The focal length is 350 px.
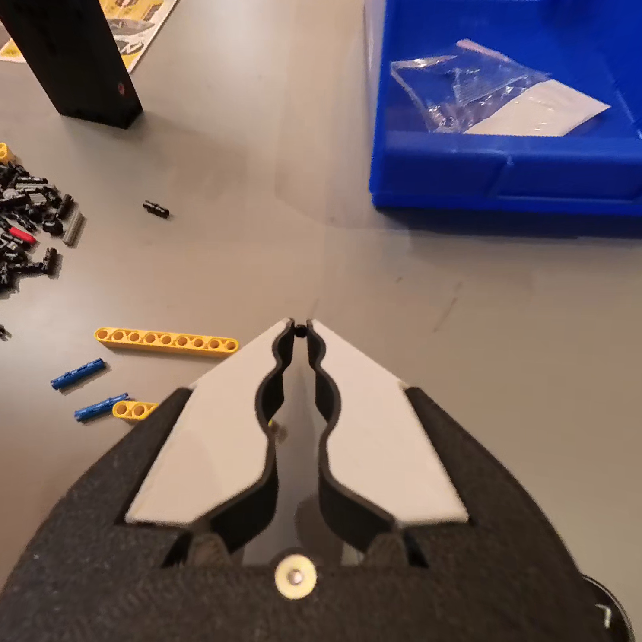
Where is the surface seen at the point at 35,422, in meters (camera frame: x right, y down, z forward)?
(-0.133, 0.048, 0.150)

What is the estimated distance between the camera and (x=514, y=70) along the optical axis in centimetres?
28.5

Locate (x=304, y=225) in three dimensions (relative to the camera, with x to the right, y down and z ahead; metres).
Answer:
(-0.011, -0.055, 0.218)

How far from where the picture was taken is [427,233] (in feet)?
0.717

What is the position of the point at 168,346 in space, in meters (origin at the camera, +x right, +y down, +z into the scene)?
(-0.075, 0.014, 0.165)

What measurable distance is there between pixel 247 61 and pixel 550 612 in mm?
368

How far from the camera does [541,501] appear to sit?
0.145 m

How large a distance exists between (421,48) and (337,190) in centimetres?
17.5

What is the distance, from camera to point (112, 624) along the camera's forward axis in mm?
41

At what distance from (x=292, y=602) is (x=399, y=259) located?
184mm

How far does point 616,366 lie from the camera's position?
0.179m

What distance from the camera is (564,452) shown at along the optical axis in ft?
0.511

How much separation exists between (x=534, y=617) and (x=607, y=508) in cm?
13.6

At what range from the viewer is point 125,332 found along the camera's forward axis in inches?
6.64

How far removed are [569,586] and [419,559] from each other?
2.3 cm

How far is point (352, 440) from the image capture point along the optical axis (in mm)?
78

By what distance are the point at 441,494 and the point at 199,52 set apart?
14.56 inches

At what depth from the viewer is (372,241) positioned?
214 millimetres
